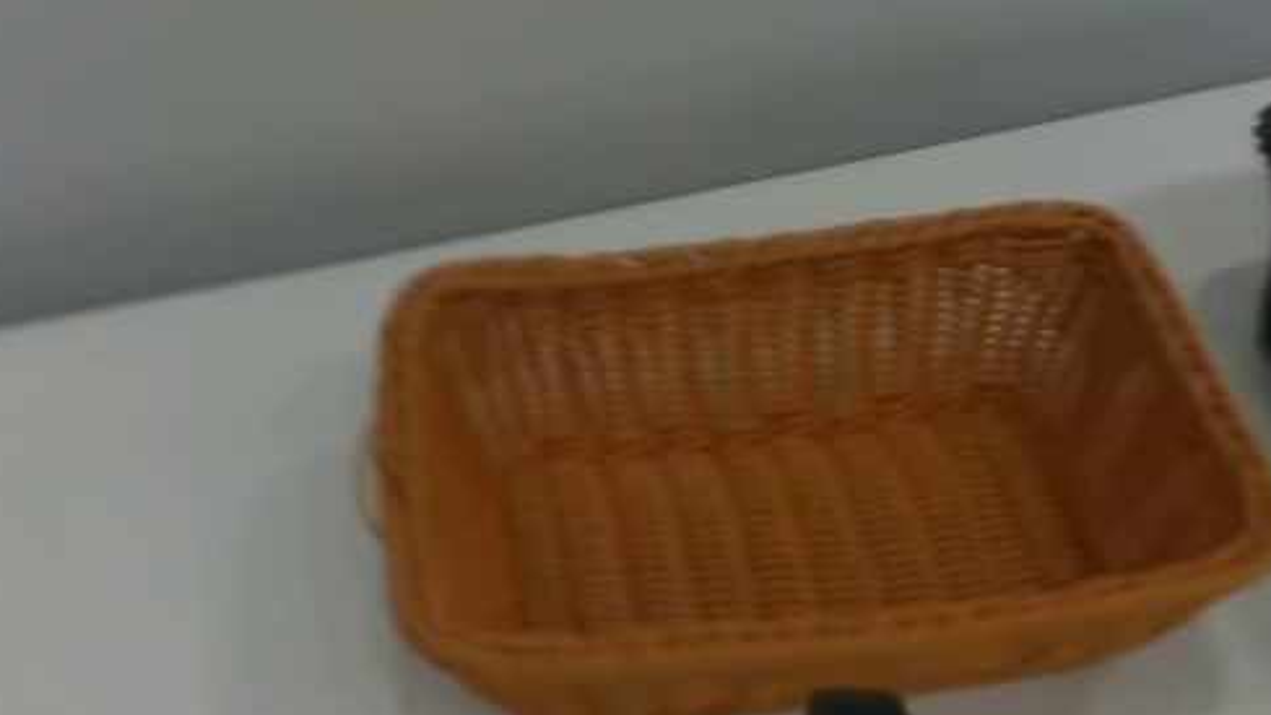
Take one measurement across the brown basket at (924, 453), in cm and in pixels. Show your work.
Physical size ≈ 29.8 cm
Opposite edges: (382, 514), (1240, 423)
Size in the image = √((1240 − 382)² + (514 − 423)²) = 863 px
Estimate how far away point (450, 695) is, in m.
0.579
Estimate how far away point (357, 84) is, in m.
0.757
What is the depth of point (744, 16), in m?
0.784
